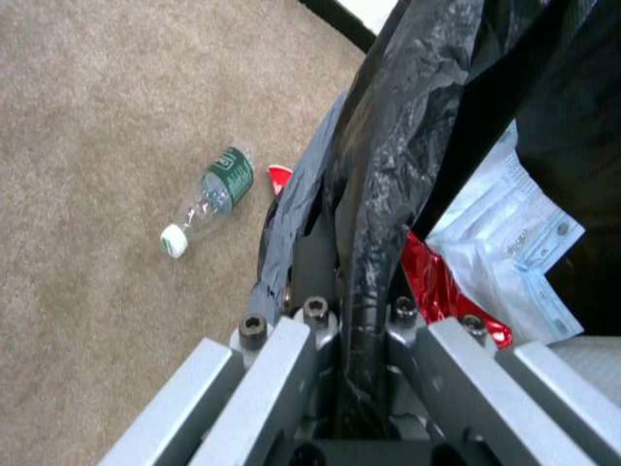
**Question:** I need to know which of the point at (153, 349) and the point at (107, 107) is farther from the camera.
**Answer:** the point at (107, 107)

**Question:** the bottle @ (211, 197) further than 300mm from cam
**Answer:** yes

**Question:** distance camera the point at (48, 427)
**Answer:** 319mm

**Question:** What's the depth to the point at (265, 138)?
**Answer:** 602mm

**Question:** Give me the range from the camera to the point at (26, 22).
**Answer:** 446mm

**Question:** How far is the point at (22, 41) from where the picture was taken?
**Answer:** 435mm

**Question:** Report the depth value at the point at (175, 292).
**Answer:** 426mm

**Question:** What's the length of the vector from the bottle @ (211, 197) to the point at (153, 349)?
**Answer:** 169mm

